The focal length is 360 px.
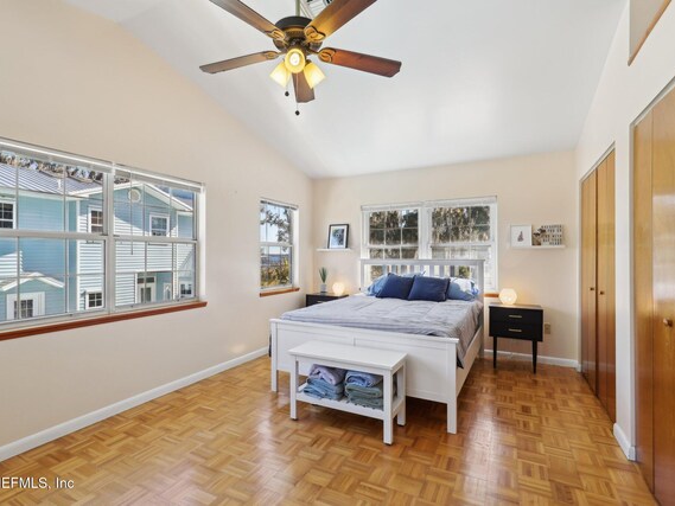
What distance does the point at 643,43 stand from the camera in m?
2.06

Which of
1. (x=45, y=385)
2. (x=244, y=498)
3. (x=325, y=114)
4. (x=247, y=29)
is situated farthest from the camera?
(x=325, y=114)

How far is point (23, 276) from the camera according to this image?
2.35 metres

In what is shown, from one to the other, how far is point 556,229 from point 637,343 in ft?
7.43

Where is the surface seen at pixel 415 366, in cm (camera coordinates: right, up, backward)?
(58, -85, -269)

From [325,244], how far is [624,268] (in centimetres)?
373

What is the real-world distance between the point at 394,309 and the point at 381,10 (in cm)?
244

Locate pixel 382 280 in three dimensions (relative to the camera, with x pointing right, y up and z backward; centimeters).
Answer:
(56, -35, -458)

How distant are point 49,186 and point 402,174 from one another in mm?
3917

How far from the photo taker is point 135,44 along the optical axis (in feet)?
9.58

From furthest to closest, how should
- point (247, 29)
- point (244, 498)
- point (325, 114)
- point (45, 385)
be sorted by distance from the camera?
point (325, 114) > point (247, 29) > point (45, 385) > point (244, 498)

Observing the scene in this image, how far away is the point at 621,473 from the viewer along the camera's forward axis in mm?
2126

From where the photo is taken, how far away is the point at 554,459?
2256 millimetres

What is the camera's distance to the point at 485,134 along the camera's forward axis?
12.9 feet

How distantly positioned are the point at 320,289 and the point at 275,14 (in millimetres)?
3649

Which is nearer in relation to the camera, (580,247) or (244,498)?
(244,498)

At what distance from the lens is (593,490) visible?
6.47ft

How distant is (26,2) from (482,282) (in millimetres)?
4779

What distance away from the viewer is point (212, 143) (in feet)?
12.1

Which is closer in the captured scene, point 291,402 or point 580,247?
point 291,402

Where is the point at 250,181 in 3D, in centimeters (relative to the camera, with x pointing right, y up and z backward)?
(-104, 85, -424)

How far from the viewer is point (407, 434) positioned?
2543mm

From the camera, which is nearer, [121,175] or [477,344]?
[121,175]
